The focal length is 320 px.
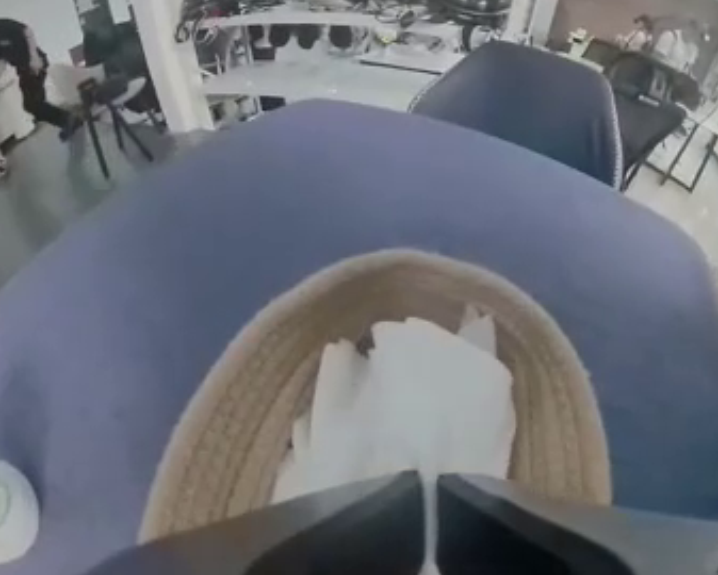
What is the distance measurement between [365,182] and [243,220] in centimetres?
13.2

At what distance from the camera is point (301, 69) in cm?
204.7

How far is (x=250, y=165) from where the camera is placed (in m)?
0.392

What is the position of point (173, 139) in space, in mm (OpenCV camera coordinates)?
(-1360, -1069, 2175)

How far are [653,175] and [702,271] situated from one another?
11.854 feet

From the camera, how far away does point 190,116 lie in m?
2.159

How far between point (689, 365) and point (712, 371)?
28 mm

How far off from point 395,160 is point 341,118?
15.4 cm

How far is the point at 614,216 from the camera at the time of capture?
29.6cm

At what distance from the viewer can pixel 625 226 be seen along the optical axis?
284 mm

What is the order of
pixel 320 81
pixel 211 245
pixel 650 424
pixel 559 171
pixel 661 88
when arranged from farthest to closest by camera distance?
pixel 320 81
pixel 661 88
pixel 559 171
pixel 211 245
pixel 650 424

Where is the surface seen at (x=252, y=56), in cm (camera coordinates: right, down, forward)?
(-90.2, -182.3, 231.0)

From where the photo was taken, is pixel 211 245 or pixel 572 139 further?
pixel 572 139

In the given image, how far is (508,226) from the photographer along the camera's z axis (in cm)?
28.8

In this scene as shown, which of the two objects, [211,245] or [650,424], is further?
[211,245]

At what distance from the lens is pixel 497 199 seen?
0.319 metres

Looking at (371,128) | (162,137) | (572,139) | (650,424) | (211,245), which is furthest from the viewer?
(162,137)

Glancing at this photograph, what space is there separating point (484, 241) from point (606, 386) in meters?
0.161

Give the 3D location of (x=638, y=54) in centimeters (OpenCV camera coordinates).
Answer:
(98.5, -93.7, 79.5)

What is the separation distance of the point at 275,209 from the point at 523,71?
0.586 m

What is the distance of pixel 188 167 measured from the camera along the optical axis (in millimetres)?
406

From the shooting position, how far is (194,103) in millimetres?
2127
